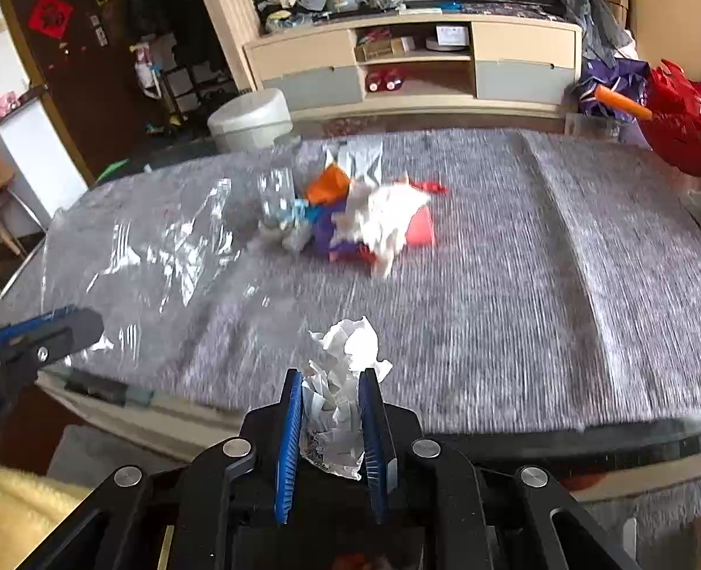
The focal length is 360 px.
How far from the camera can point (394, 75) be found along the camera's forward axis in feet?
4.80

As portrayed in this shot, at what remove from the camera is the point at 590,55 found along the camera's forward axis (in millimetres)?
1070

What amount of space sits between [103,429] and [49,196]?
138.9cm

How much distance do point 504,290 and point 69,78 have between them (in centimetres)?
248.5

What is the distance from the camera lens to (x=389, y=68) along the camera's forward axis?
1472 millimetres

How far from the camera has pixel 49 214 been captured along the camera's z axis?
50.91 inches

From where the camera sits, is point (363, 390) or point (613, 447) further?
point (613, 447)

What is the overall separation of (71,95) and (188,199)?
2015 millimetres

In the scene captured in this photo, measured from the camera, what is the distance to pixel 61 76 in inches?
52.38

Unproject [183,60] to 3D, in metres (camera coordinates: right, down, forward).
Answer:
(-0.972, -1.366, 1.667)

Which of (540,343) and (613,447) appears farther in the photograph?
(540,343)

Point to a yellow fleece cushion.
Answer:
(14, 511)

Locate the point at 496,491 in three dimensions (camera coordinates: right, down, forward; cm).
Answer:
(3.3, 4.5, 6.5)

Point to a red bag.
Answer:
(688, 115)

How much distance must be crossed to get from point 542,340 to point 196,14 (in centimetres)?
217.6

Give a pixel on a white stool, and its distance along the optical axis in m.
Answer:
(252,118), 1.197 m

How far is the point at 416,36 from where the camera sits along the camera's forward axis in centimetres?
133.1

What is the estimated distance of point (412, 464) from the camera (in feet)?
0.24

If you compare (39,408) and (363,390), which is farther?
(39,408)

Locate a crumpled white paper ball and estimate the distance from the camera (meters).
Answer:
(342, 371), 0.123 meters

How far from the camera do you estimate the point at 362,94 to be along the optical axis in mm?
1451

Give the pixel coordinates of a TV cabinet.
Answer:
[415,57]

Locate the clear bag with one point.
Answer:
[154, 254]
